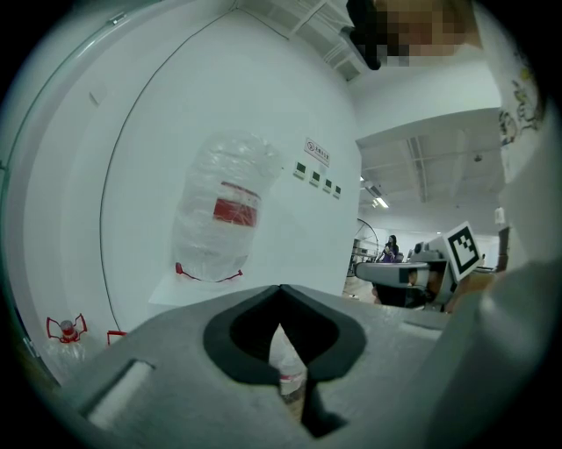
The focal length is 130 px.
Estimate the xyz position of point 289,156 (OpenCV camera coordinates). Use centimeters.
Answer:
(5.1, -38.8, 73.4)

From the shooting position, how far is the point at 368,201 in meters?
4.878

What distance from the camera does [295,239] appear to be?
0.785m

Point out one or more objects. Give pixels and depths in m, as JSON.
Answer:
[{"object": "wrapped bottle", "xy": [219, 219], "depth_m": 0.314}]

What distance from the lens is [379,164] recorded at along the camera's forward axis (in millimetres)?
2822

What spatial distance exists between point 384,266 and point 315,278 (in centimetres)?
84.5

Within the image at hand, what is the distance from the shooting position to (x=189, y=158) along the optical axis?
0.453 meters

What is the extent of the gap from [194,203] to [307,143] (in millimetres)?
820

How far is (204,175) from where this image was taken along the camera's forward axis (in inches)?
11.89

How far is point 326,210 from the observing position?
0.933 metres

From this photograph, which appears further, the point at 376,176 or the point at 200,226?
the point at 376,176

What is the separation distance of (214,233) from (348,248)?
1167mm

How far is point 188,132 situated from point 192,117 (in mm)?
87

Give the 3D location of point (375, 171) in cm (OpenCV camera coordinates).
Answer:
(270.7, -145.0, 318.0)

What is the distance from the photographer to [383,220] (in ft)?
17.539

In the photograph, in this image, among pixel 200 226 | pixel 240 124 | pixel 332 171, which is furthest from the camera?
pixel 332 171

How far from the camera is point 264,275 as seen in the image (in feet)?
2.230

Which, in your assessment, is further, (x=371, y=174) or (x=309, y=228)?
(x=371, y=174)
